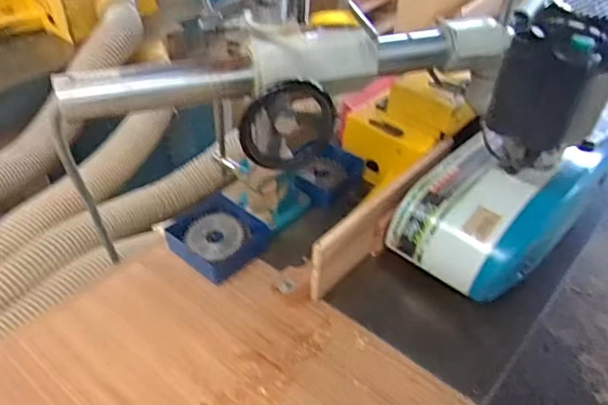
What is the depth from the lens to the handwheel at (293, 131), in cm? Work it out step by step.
Opposite edges: (238, 126), (336, 126)
Actual span across the line of sight ~ 15.8 cm
Span in the image = 336 - 238 = 98 px
Focal length ~ 510 px
Distance = focal length * actual span / span in the image = 510 * 15.8 / 98 = 82.2 cm
